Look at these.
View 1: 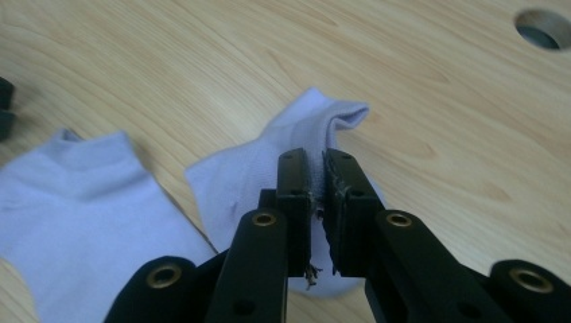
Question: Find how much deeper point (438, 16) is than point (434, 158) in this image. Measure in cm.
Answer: 5.7 centimeters

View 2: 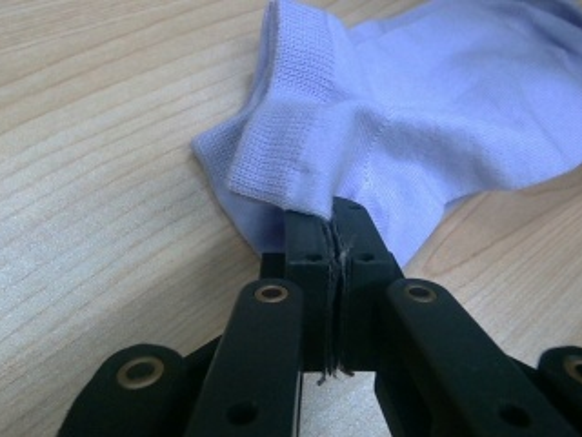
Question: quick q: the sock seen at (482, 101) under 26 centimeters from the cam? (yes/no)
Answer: Yes

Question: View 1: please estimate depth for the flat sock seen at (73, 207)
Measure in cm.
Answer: 16.6 centimeters

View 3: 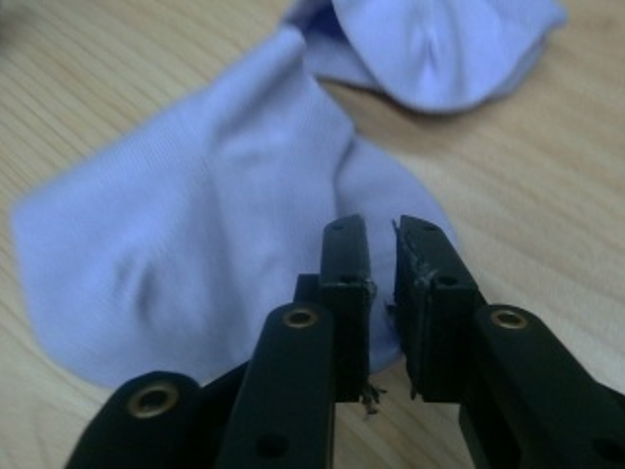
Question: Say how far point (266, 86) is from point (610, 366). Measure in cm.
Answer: 11.9 centimeters

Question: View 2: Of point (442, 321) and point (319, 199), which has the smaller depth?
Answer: Point (442, 321)

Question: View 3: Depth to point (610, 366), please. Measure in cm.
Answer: 10.9 centimeters

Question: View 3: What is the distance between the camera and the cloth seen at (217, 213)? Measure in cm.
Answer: 10.7 centimeters

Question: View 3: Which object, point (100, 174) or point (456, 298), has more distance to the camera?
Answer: Point (100, 174)

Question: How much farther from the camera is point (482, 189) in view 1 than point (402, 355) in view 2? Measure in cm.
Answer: 11.7 centimeters

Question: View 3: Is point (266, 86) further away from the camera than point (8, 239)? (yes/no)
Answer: No

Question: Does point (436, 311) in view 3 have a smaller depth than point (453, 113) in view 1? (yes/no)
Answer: Yes

